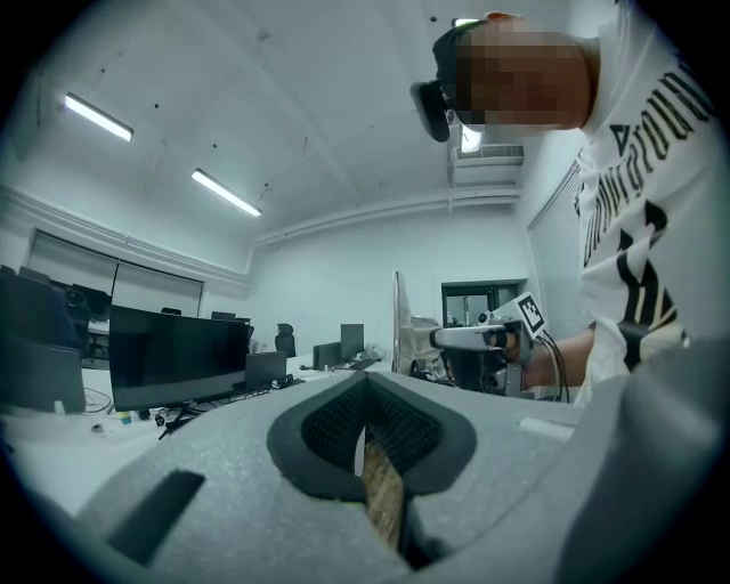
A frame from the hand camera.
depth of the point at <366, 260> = 269.5 cm
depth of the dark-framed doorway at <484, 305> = 222.4 cm
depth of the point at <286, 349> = 211.0 cm
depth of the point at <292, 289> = 317.9 cm
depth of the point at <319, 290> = 292.5 cm
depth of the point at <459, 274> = 214.2 cm
